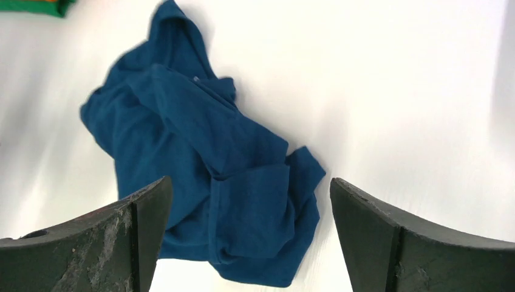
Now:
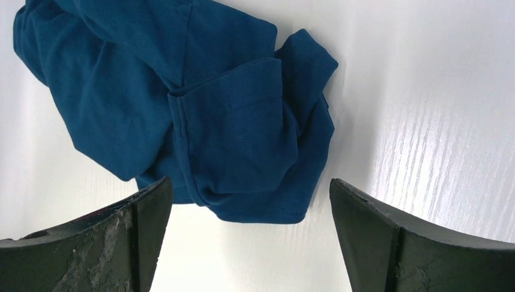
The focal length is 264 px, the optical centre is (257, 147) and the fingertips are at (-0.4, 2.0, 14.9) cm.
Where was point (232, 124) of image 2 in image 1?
[250, 205]
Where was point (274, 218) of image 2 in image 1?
[267, 280]
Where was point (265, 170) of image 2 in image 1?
[268, 241]
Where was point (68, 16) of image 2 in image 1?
[143, 108]
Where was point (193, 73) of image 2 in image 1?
[230, 166]
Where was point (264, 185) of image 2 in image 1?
[265, 253]
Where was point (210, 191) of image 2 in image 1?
[224, 252]
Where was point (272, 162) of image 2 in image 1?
[275, 236]
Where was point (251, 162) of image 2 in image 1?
[259, 234]
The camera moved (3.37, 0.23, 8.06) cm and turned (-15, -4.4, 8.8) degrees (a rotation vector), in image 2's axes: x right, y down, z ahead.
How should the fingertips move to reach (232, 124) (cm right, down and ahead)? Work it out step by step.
In image 1: (250, 205)
Lens distortion: small
Without the rotation = (250, 205) rotated by (15, 4.4, -8.8) degrees = (274, 134)
Parallax in x = 274 − 232 = 42 px
Pixels from centre = 274 − 257 = 17 px
Depth = (focal length × move right − pixels from centre × move ahead) / parallax = (264 × 3.37 − 17 × 8.06) / 42 = (889.68 − 137.02) / 42 = 752.66 / 42 = 17.9 cm
Right of the camera = (x − centre x) × depth / focal length = (232 − 257) × 17.9 / 264 = -1.7 cm
Down from the camera = (y − centre y) × depth / focal length = (124 − 147) × 17.9 / 264 = -1.6 cm
From the fingertips = (right, down, depth) − fingertips = (-1.7, -1.6, 17.9) − (-0.4, 2.0, 14.9) = (-1.3, -3.6, 3.0) cm
Would the fingertips close on that exact spot? no
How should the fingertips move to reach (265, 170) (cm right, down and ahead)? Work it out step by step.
In image 1: (268, 241)
Lens distortion: small
Without the rotation = (268, 241) rotated by (15, 4.4, -8.8) degrees = (296, 165)
Parallax in x = 296 − 265 = 31 px
Pixels from centre = 296 − 257 = 39 px
Depth = (focal length × move right − pixels from centre × move ahead) / parallax = (264 × 3.37 − 39 × 8.06) / 31 = (889.68 − 314.34) / 31 = 575.34 / 31 = 18.6 cm
Right of the camera = (x − centre x) × depth / focal length = (265 − 257) × 18.6 / 264 = 0.6 cm
Down from the camera = (y − centre y) × depth / focal length = (170 − 147) × 18.6 / 264 = 1.6 cm
From the fingertips = (right, down, depth) − fingertips = (0.6, 1.6, 18.6) − (-0.4, 2.0, 14.9) = (1.0, -0.4, 3.7) cm
Would the fingertips close on that exact spot? no
